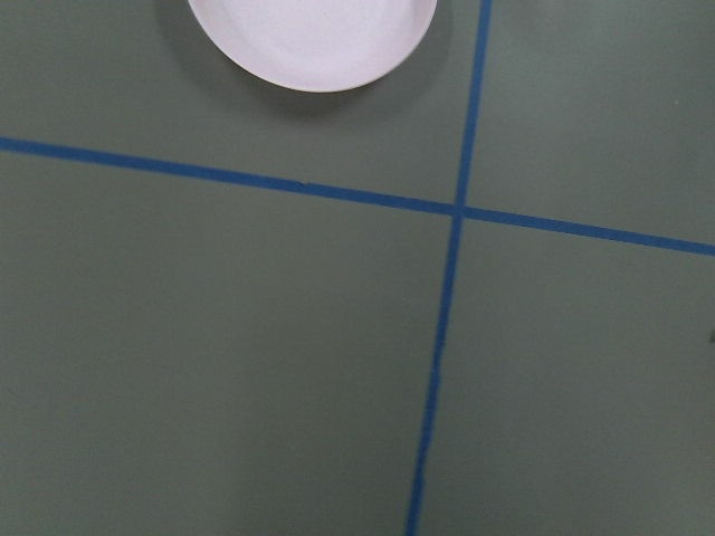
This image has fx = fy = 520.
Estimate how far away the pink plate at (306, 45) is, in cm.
38.2
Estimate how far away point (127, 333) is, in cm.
38.2
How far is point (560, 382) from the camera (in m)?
0.46
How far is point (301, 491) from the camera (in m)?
0.41
